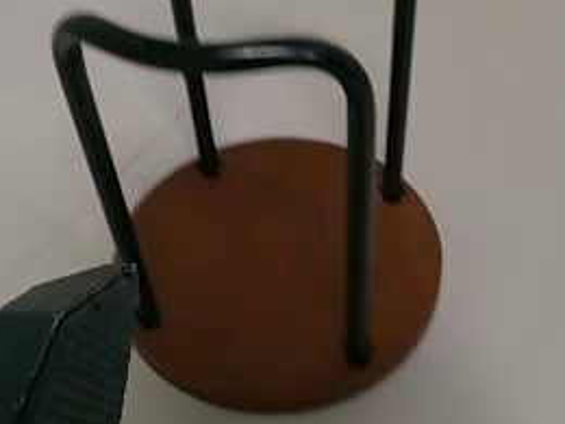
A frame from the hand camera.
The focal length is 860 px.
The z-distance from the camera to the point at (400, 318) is 24.4 centimetres.
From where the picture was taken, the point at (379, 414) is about 23.1 centimetres away.
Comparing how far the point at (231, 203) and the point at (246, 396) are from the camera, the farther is the point at (231, 203).
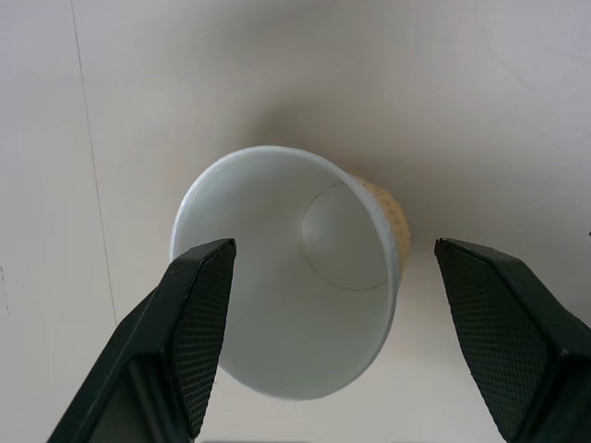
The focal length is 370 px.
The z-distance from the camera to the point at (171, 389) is 6.0 centimetres.
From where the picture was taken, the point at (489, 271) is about 7.4 centimetres away.
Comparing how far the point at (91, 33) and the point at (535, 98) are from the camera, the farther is the point at (91, 33).
